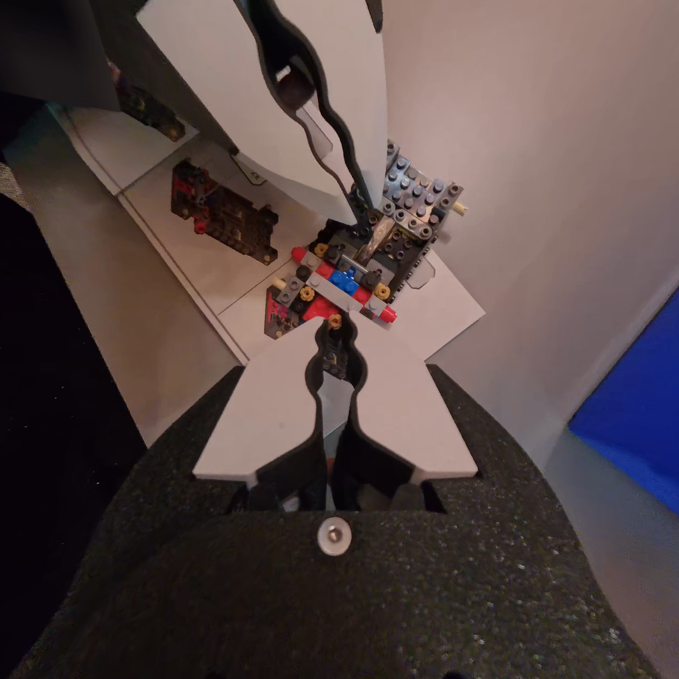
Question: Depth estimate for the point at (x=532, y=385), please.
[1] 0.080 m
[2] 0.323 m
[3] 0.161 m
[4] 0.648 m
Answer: 3

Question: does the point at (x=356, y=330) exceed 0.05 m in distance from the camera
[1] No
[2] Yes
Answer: 2

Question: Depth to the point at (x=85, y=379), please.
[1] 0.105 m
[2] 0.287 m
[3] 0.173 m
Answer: 3

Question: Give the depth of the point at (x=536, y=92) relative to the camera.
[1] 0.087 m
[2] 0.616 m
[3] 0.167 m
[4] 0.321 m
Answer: 3

